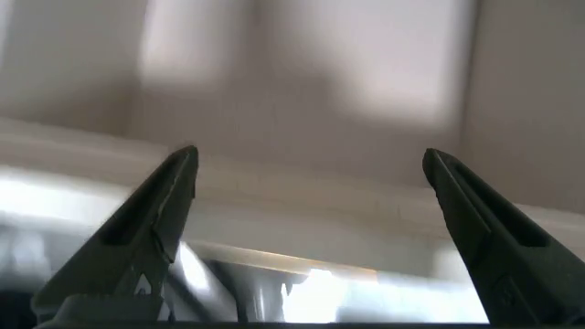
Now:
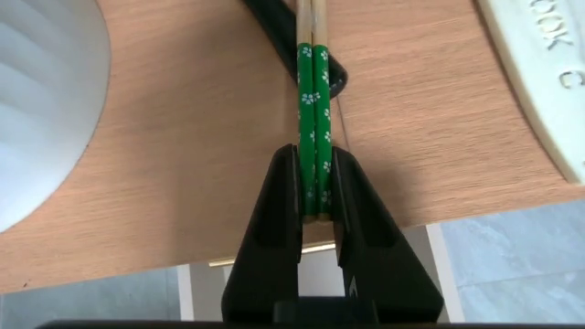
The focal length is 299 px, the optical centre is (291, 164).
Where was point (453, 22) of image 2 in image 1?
out of view
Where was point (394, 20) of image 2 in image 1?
out of view
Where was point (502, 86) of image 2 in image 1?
out of view
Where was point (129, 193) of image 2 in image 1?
out of view
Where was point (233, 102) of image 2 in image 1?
out of view
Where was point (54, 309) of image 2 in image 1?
out of view
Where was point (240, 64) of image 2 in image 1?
out of view
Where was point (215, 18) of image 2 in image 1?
out of view
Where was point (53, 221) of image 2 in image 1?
out of view
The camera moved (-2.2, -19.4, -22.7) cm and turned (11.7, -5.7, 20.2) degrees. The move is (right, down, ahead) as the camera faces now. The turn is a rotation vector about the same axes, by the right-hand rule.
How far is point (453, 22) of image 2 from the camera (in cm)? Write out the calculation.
Same point in image 1: out of view, so can't triangulate
Depth ~ 17.4 cm
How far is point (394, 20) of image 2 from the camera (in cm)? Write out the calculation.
Same point in image 1: out of view, so can't triangulate
Depth ~ 18.0 cm
